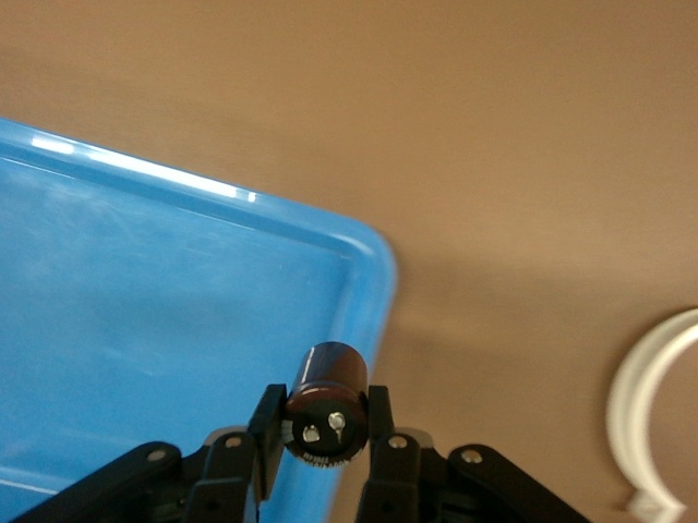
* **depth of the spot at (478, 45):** 28.6 cm
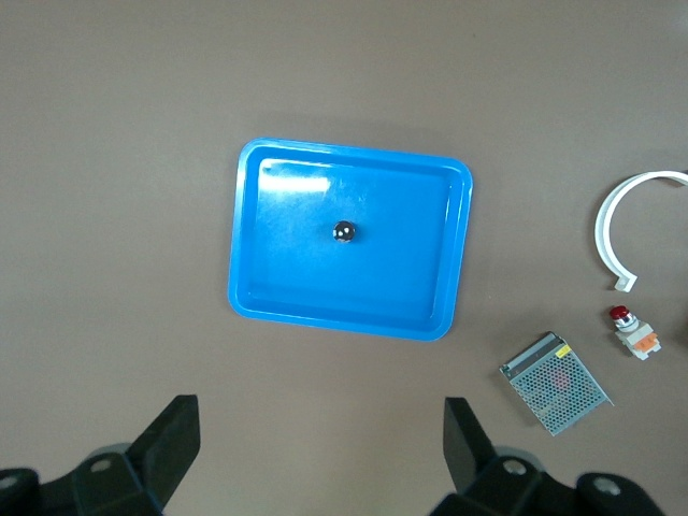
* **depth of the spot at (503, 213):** 61.4 cm
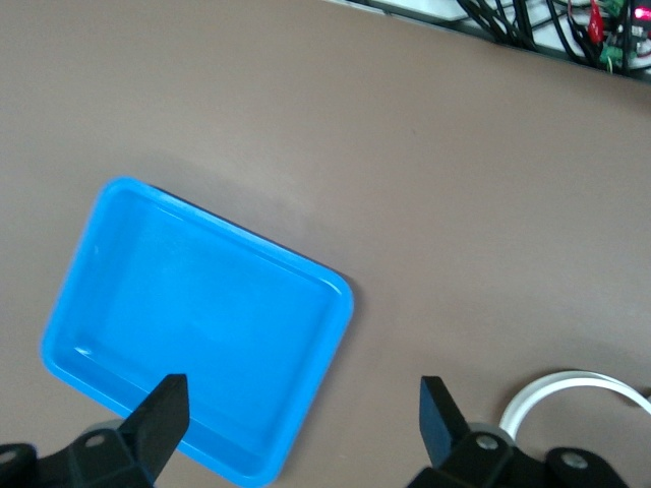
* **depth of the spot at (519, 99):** 41.9 cm
